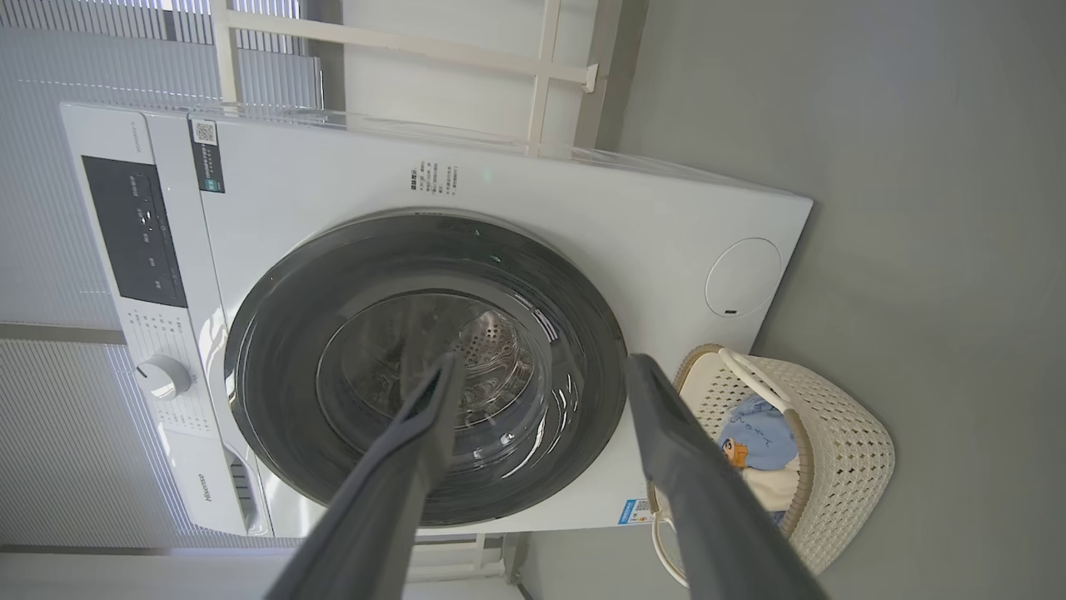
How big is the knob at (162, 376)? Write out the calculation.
Actual size ≈ 5.4 cm
Endpoints: (150, 357), (175, 397)
Size in pixels = √((175 - 150)² + (397 - 357)²) = 47 px
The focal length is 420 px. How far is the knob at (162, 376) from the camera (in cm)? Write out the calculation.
Depth = focal length × actual size / size in pixels = 420 × 5.4 / 47 = 48.3 cm
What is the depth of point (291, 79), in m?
1.09
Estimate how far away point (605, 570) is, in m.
1.04
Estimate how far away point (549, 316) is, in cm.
46.2
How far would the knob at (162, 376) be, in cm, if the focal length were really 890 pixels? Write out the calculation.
Depth = focal length × actual size / size in pixels = 890 × 5.4 / 47 = 102.3 cm
